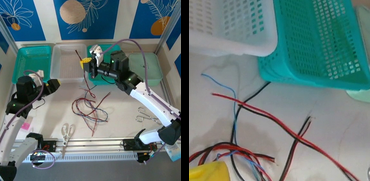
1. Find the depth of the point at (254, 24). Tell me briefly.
I'd say 15.2 inches.
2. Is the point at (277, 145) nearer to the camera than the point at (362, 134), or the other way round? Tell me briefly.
The closer one is the point at (277, 145).
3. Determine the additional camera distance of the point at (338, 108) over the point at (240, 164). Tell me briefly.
Roughly 8.4 inches.
